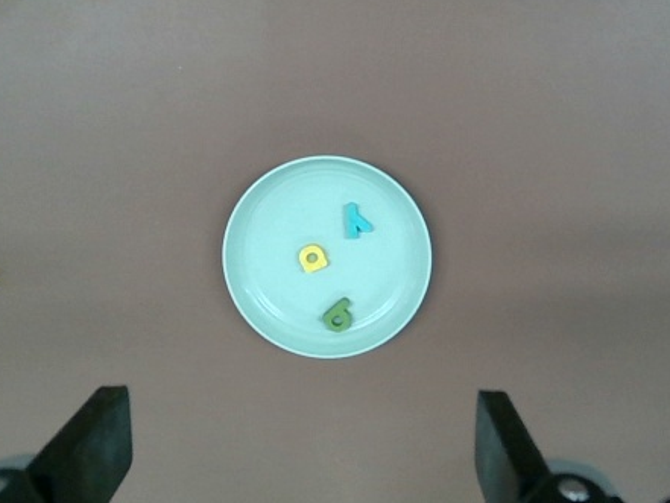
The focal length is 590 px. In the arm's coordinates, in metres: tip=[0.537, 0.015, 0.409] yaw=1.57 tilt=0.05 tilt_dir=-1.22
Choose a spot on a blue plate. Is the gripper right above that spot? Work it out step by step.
Blue plate: at (338, 205)
Spot straight below the gripper: (350, 195)
Gap right in the image ≈ -0.012 m
Gap up in the image ≈ -0.010 m
Image right, in the arm's axes = (cos(yaw), sin(yaw)) = (cos(1.57), sin(1.57)) = (0.001, 1.000)
Image up, in the arm's axes = (-sin(yaw), cos(yaw)) = (-1.000, 0.001)
Move = gap right × image right + gap up × image up = -0.012 × (0.001, 1.000) + (-0.010) × (-1.000, 0.001) = (0.010, -0.012) m
Goal = tip + move = (0.537, 0.015) + (0.010, -0.012) = (0.547, 0.003) m
Length of the move = √(0.010² + (-0.012)²) = 0.016 m
Lined up (within 0.02 m)? 0.016 < 0.02, so yes
